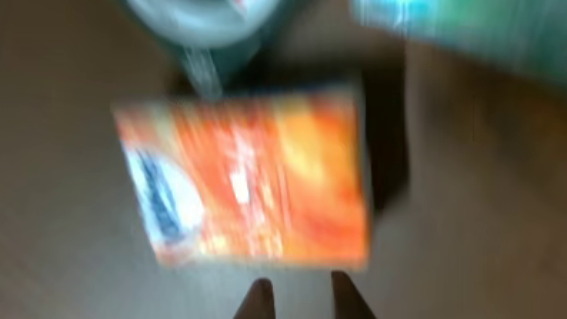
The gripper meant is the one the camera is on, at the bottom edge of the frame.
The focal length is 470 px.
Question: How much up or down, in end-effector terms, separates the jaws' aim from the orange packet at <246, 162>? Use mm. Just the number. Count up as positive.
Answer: 11

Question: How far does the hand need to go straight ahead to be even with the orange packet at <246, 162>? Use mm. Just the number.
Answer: 46

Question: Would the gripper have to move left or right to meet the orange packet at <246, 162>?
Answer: left

